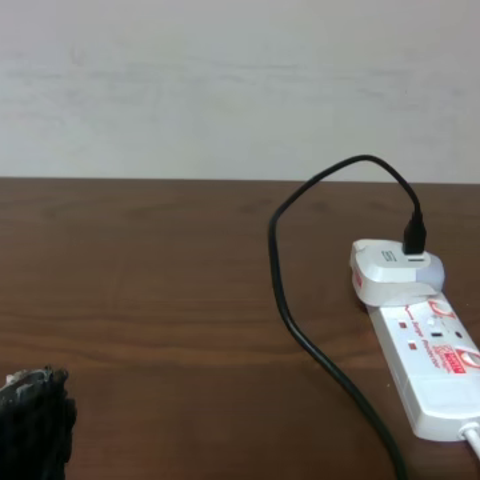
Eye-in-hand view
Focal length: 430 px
Straight-line range from the fingertips to the strip at (436,364): 229 mm.
